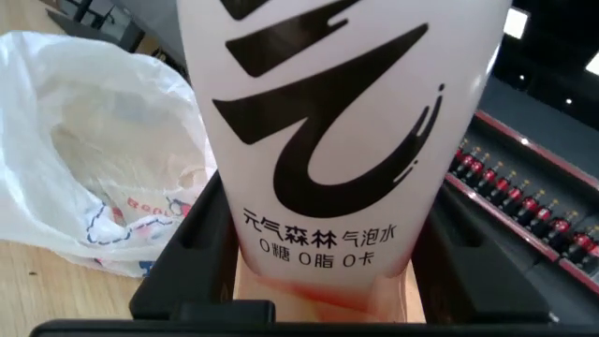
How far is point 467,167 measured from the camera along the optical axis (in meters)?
1.957

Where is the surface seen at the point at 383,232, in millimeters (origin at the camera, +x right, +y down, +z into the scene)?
(21, 16, 76)

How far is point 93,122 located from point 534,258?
200.9cm

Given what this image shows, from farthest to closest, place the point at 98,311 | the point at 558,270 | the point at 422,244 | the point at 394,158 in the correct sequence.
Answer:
the point at 558,270, the point at 98,311, the point at 422,244, the point at 394,158

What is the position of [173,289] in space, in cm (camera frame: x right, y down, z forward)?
(-2.8, 2.7, 6.8)

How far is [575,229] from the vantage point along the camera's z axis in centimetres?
154.5

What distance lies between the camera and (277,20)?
0.160 ft

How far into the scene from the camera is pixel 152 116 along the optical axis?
0.434 m

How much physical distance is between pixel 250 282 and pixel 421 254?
0.054 m

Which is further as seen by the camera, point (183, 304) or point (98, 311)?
point (98, 311)

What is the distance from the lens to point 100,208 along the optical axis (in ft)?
0.891

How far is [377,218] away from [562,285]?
79.92 inches

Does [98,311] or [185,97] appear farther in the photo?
[185,97]

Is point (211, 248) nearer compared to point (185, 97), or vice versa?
point (211, 248)

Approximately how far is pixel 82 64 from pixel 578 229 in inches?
82.14

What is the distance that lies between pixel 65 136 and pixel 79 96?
0.050 m

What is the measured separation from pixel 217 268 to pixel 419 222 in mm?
54

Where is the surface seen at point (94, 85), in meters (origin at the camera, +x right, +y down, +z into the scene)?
(-0.256, -0.105, 0.377)

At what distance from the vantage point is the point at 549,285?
5.110 ft

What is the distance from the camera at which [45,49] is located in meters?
0.302

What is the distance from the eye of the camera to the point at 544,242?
158.3 centimetres

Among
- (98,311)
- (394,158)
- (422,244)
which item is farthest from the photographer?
(98,311)

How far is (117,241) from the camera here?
0.250 metres
